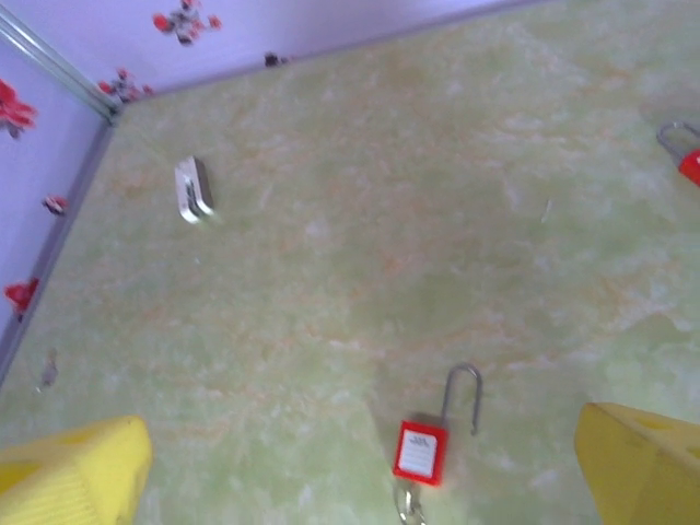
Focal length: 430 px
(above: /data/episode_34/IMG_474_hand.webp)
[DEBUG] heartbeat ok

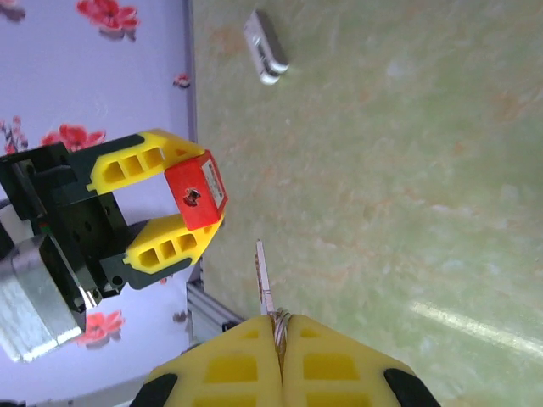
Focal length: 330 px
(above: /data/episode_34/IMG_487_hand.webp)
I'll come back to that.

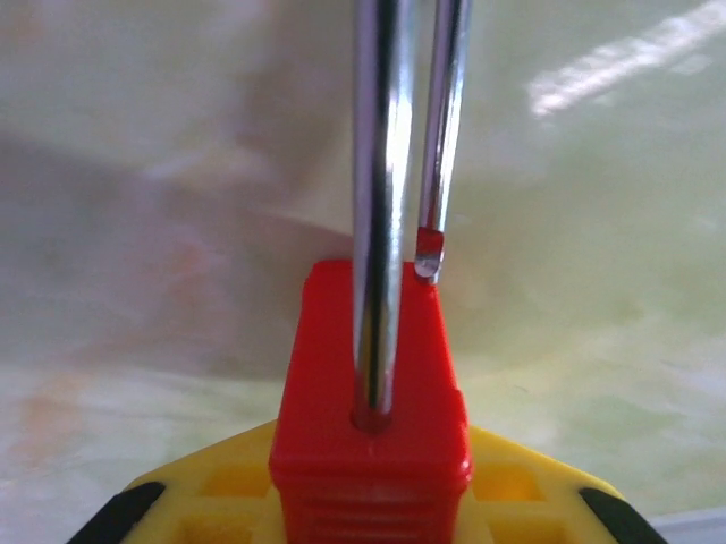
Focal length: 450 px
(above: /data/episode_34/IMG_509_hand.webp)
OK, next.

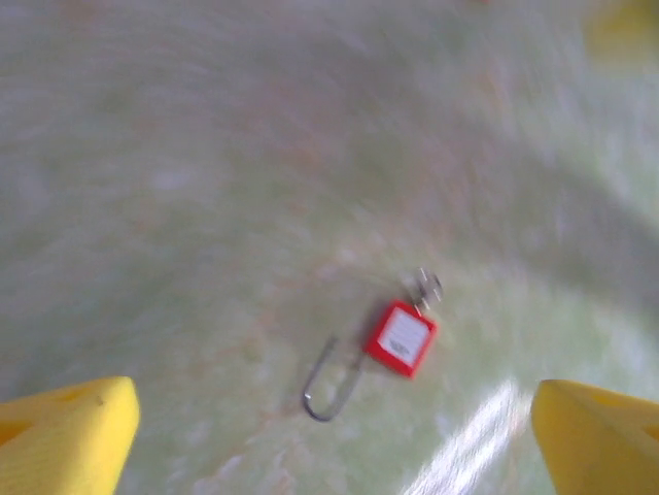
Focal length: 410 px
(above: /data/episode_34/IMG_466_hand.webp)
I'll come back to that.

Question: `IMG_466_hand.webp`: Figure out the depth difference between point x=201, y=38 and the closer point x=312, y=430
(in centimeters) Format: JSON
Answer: {"estimate_cm": 10}

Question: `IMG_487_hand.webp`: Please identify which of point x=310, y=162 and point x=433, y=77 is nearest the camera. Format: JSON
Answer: {"estimate": "point x=433, y=77"}

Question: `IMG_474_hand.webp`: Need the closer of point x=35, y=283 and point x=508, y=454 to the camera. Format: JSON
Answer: {"estimate": "point x=508, y=454"}

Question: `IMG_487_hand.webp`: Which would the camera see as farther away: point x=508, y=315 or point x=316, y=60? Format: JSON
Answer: {"estimate": "point x=316, y=60"}

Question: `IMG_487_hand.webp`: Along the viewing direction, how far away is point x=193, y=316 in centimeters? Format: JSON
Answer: {"estimate_cm": 84}

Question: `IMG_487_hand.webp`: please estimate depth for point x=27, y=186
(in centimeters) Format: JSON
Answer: {"estimate_cm": 17}

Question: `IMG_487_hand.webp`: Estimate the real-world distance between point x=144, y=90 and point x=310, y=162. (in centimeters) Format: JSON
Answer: {"estimate_cm": 49}

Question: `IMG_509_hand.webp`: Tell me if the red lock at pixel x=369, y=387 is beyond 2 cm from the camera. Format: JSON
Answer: {"estimate": true}

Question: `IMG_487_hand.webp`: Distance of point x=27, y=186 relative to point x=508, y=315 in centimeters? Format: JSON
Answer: {"estimate_cm": 36}

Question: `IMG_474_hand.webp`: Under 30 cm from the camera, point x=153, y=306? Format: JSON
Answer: {"estimate": false}

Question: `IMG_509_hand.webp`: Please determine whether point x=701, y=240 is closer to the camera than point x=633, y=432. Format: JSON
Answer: {"estimate": true}

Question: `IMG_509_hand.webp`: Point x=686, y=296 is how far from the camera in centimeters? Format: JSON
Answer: {"estimate_cm": 8}

